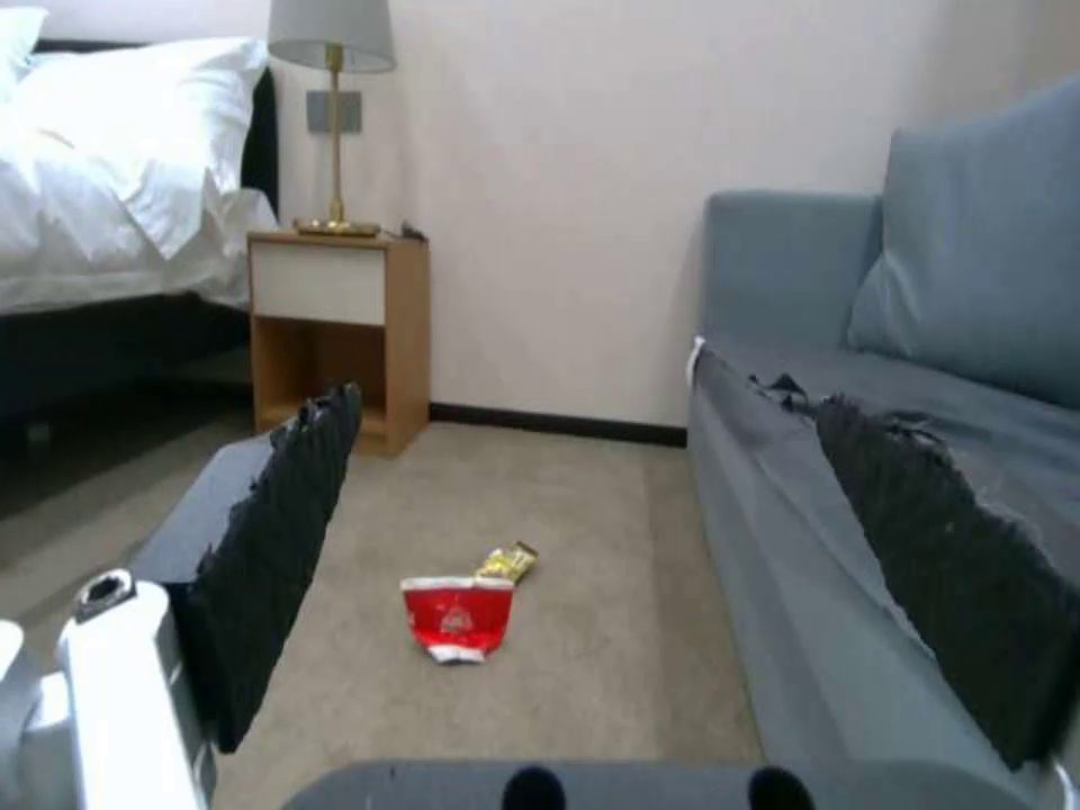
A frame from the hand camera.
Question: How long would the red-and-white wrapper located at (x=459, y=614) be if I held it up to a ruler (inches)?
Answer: 5.9

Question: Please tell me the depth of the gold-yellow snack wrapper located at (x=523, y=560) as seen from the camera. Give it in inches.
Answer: 40.6

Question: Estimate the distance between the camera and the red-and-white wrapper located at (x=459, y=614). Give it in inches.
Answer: 32.8

